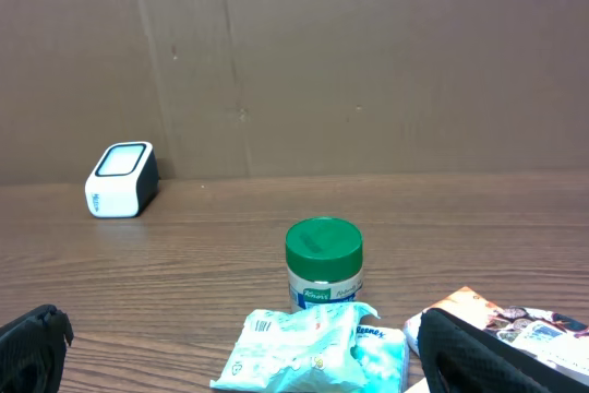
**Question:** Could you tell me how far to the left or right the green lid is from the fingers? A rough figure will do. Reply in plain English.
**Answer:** In the left-right direction, the green lid is displaced from the claw by 6 centimetres to the right.

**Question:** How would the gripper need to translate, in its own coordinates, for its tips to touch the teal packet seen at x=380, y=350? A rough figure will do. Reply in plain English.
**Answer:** The hand-frame displacement from the fingertips to the teal packet seen at x=380, y=350 is 9 centimetres to the right, 14 centimetres down and 12 centimetres forward.

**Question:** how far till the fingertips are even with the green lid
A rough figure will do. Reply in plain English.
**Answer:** In the pointing direction, the distance still to close between the jaws and the green lid is 18 centimetres.

